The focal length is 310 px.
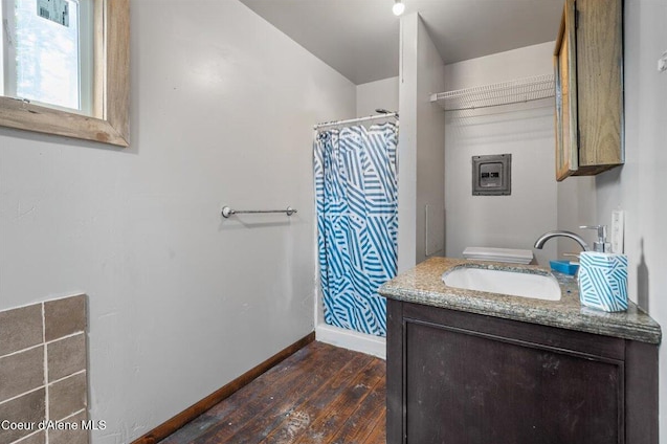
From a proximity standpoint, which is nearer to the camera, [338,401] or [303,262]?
[338,401]

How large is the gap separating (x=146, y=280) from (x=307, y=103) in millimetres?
1683

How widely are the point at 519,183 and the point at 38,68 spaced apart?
9.36 feet

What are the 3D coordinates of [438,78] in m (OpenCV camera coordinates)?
(0.83, -1.14, 2.43)

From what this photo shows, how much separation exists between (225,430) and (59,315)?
2.98 feet

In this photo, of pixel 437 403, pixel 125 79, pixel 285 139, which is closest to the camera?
pixel 437 403

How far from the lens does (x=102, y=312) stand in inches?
47.9

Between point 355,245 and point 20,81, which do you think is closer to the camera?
point 20,81

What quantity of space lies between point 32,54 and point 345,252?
193 cm

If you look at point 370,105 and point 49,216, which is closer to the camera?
point 49,216

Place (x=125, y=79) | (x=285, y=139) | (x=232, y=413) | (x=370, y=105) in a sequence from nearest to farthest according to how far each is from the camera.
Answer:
(x=125, y=79) → (x=232, y=413) → (x=285, y=139) → (x=370, y=105)

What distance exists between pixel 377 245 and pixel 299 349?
978 millimetres

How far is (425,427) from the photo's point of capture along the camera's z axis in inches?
40.5

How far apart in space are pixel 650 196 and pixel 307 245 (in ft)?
6.35

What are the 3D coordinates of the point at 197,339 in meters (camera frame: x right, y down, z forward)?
(-0.71, 0.61, 1.58)

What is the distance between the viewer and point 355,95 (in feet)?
10.0

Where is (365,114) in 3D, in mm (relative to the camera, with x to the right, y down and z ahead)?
(323, -1064, 3024)

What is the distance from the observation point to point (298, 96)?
228cm

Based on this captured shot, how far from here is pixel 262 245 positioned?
1.97 meters

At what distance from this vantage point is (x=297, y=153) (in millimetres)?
2279

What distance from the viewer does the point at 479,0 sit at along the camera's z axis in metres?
1.81

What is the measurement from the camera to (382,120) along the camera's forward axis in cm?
270

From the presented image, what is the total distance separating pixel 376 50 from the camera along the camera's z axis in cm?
236
